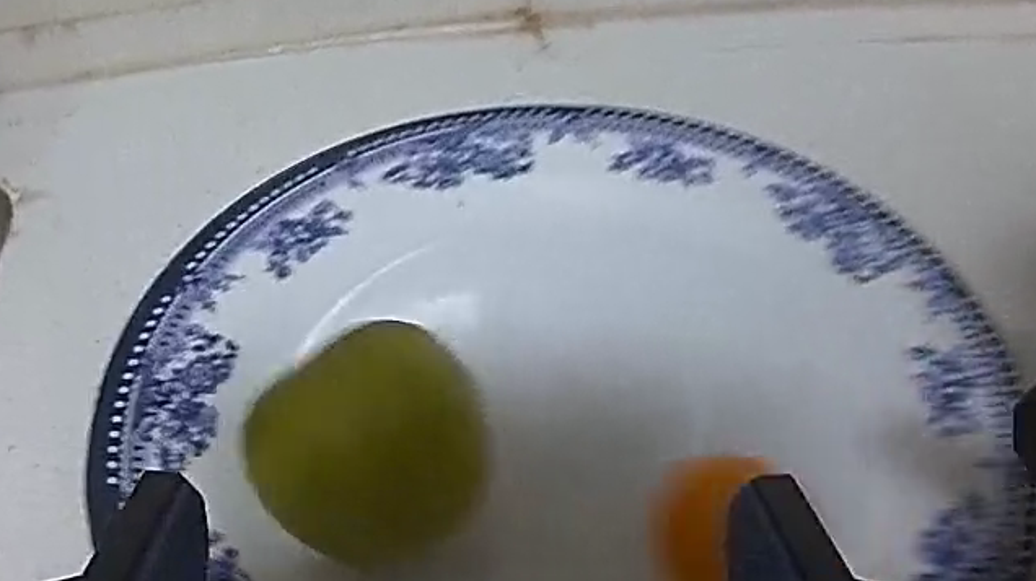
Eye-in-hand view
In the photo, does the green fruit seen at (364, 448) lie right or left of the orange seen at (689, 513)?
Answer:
left
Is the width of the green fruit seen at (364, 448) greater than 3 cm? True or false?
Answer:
true
